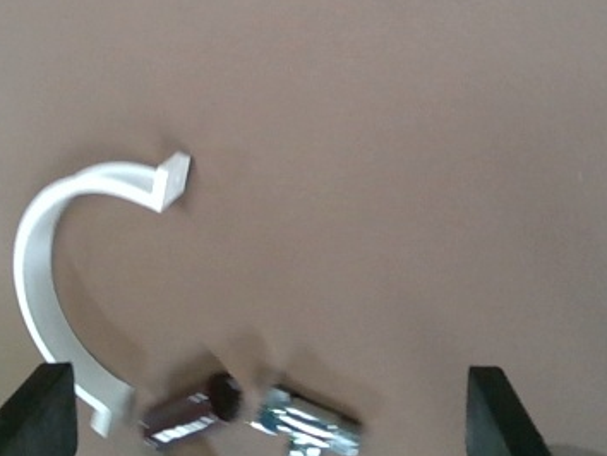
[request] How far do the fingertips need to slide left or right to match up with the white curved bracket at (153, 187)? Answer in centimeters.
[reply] left by 7.7 cm
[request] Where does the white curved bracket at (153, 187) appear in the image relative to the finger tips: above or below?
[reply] above
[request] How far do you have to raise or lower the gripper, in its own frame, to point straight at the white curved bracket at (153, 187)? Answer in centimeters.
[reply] up by 2.5 cm
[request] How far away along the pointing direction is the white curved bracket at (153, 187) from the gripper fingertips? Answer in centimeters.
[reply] 20.3 cm
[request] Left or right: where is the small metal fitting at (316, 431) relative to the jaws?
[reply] right
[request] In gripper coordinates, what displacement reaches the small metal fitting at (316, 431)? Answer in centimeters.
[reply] right by 1.2 cm, down by 11.4 cm, forward by 20.2 cm
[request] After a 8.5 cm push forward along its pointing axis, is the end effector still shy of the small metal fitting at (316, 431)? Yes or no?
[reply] yes
